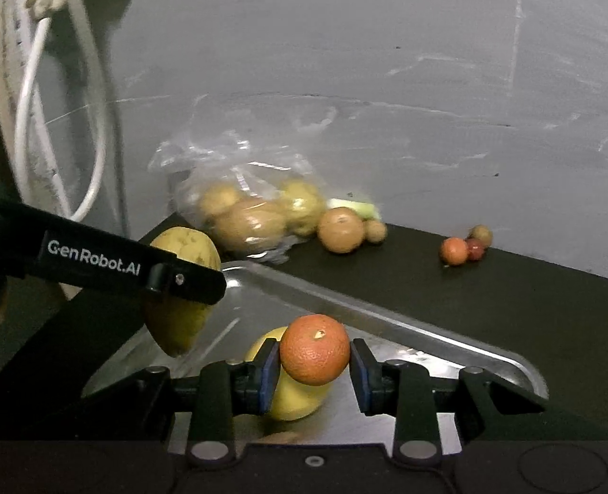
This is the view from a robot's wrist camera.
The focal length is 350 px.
measured depth of the spot at (436, 151)	35.3 cm
bright orange tangerine position in the image	(314, 356)
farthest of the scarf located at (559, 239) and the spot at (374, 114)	no scarf visible
black table position in the image	(573, 315)
the spot at (190, 296) depth value	16.2 cm
